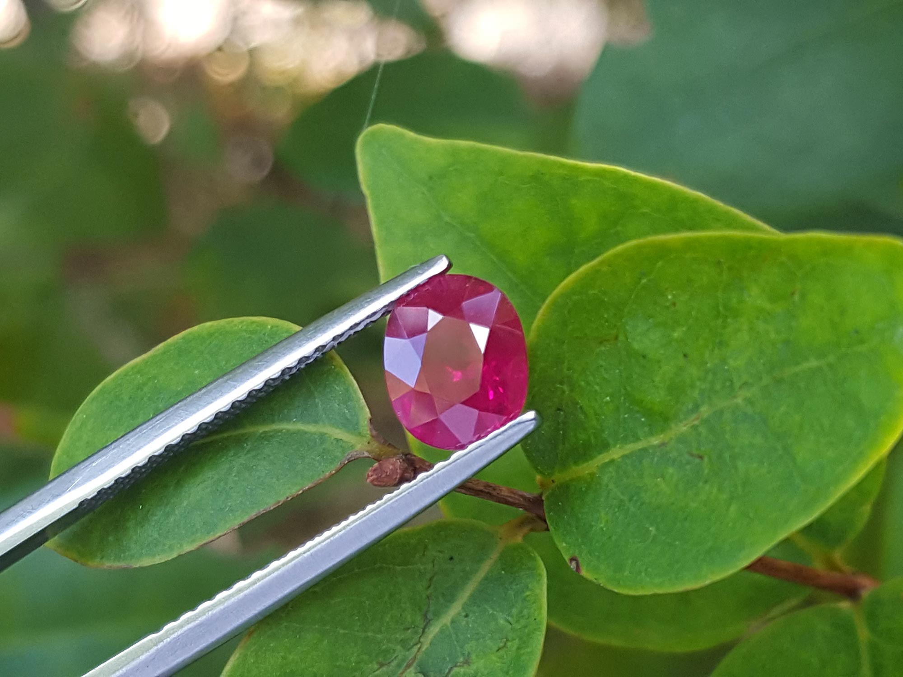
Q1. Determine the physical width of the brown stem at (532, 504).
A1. 0.1 centimeters

